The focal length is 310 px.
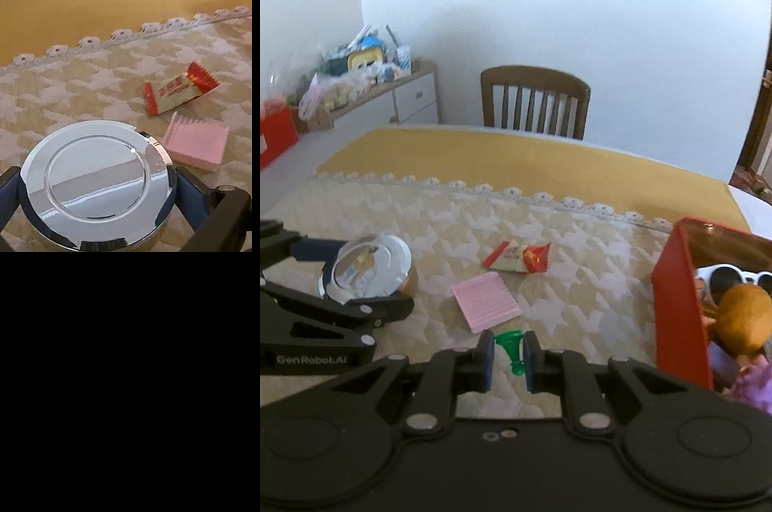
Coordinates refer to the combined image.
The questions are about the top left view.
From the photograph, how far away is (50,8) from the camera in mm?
359

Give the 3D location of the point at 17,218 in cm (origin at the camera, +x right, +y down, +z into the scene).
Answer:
(-6.5, 5.8, 17.7)

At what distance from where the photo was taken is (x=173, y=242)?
0.17 metres

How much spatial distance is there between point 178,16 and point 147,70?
114 millimetres

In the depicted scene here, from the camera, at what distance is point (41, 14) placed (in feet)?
1.14

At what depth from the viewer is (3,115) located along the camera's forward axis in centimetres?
23.6

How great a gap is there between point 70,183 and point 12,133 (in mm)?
109

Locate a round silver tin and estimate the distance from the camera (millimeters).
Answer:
[97, 189], 134 millimeters

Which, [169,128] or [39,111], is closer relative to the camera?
[169,128]

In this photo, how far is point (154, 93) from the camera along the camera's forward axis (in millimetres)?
251

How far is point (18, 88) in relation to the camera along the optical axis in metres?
0.26

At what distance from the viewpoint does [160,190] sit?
0.13 meters

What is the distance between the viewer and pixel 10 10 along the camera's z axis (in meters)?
0.36

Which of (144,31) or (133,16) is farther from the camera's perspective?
(133,16)

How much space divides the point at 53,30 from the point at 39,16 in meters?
0.04

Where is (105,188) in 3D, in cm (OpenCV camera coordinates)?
(-0.9, 2.7, 13.4)

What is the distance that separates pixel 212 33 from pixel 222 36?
1.2 centimetres

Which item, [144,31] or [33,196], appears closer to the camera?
[33,196]
